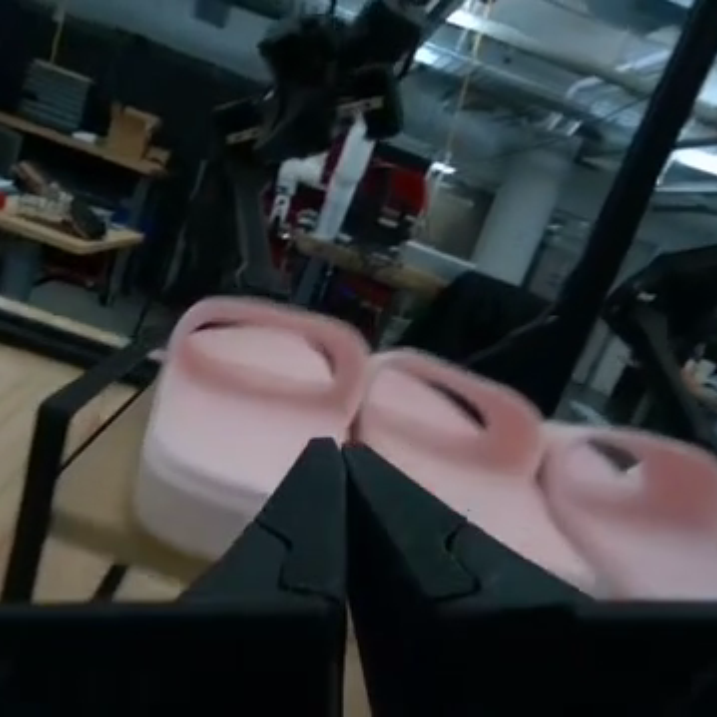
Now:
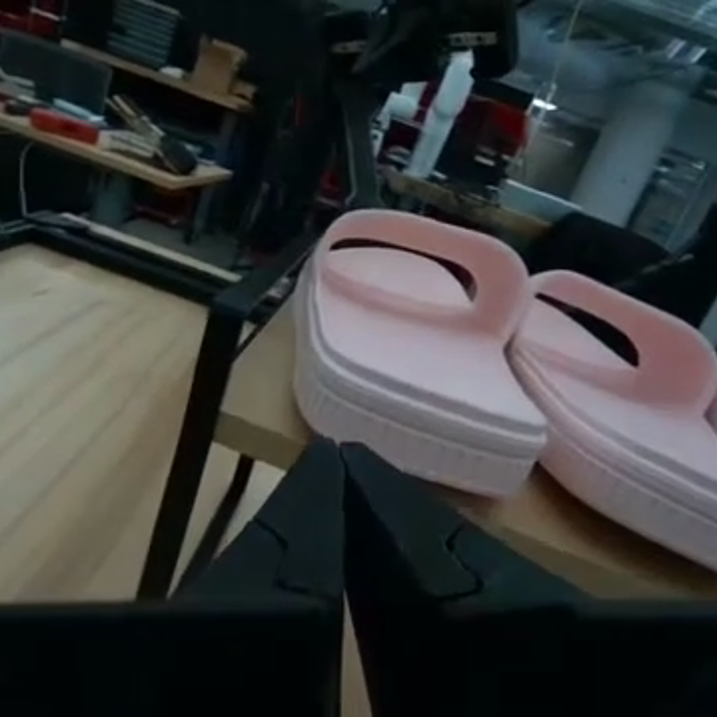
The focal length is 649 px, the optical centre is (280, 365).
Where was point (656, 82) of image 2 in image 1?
[541, 150]
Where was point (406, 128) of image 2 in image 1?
[314, 192]
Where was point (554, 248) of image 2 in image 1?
[452, 305]
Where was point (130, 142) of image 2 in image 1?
[39, 207]
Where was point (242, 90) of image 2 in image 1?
[156, 155]
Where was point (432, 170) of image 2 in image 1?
[337, 233]
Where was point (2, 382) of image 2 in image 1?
out of view
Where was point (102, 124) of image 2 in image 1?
[10, 189]
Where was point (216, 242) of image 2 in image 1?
[132, 303]
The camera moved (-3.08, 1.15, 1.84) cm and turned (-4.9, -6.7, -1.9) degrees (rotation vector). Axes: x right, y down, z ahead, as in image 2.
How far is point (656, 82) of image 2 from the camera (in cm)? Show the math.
In image 1: (541, 150)
Lens distortion: small
Without the rotation = (541, 150) rotated by (4.9, 6.7, 1.9) degrees = (654, 83)
Disparity in x = 654 - 656 = -2 px, too small to triangulate
Depth ≈ 422.5 cm
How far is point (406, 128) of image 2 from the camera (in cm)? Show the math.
In image 1: (314, 192)
Lens distortion: small
Without the rotation = (314, 192) rotated by (4.9, 6.7, 1.9) degrees = (400, 131)
Disparity in x = 400 - 406 = -6 px, too small to triangulate
Depth ≈ 252.4 cm
